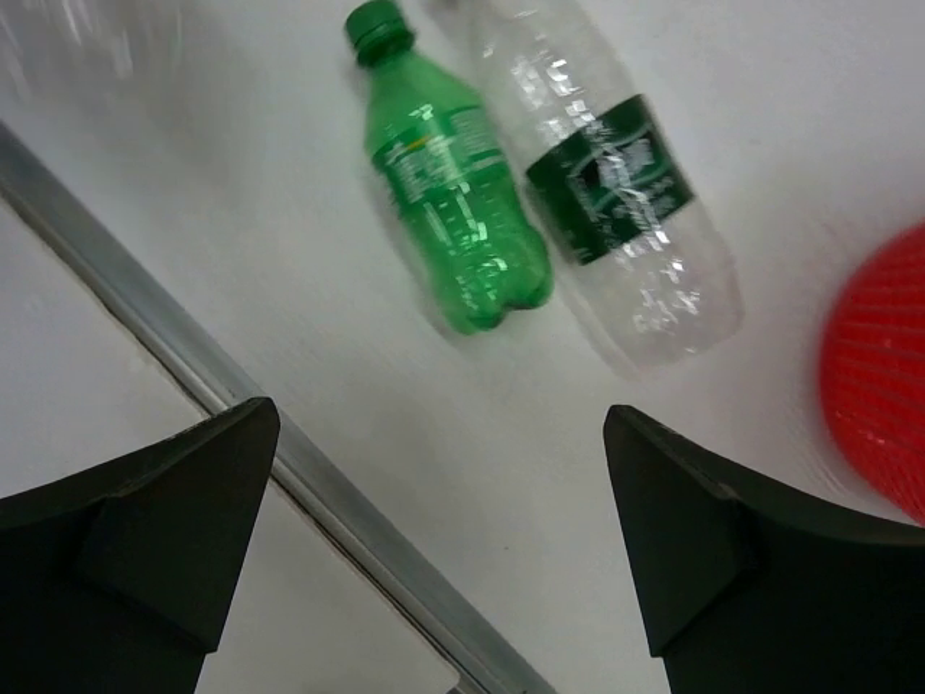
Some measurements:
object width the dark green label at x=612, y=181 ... 57 mm
